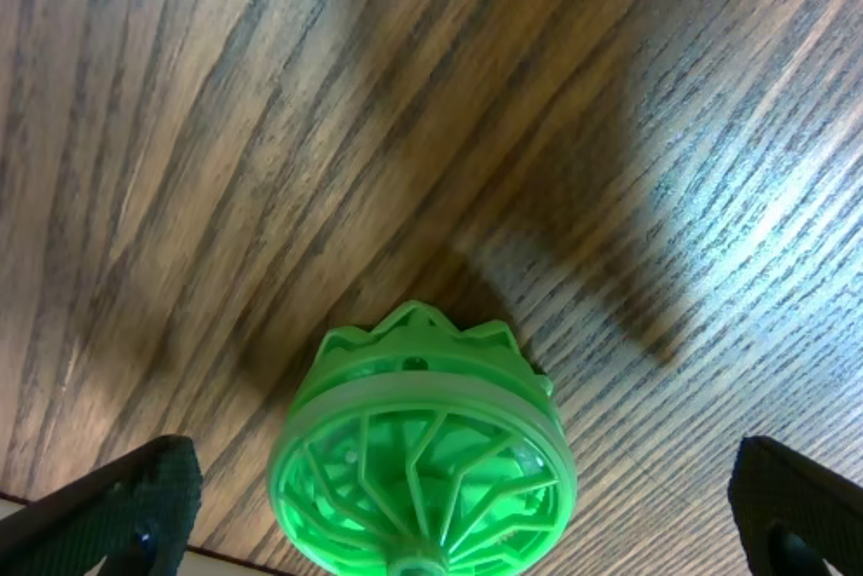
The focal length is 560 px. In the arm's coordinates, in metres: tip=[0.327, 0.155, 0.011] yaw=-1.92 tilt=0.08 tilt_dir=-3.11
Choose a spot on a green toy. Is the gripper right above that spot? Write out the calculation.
Green toy: pixel (423, 472)
Going straight down, the gripper lands at: (454, 468)
Offset right in the image ~ -0.005 m
Offset up in the image ~ 0.006 m
Image right, in the arm's axes = (cos(yaw), sin(yaw)) = (cos(-1.92), sin(-1.92)) = (-0.342, -0.940)
Image up, in the arm's axes = (-sin(yaw), cos(yaw)) = (0.940, -0.342)
Move = offset right * image right + offset up * image up = -0.005 * (-0.342, -0.940) + 0.006 * (0.940, -0.342) = (0.007, 0.003) m
Target = tip + move = (0.327, 0.155) + (0.007, 0.003) = (0.334, 0.158) m
Length of the move = sqrt(0.007**2 + 0.003**2) = 0.008 m
Lined up (within 0.02 m)? 0.008 < 0.02, so yes
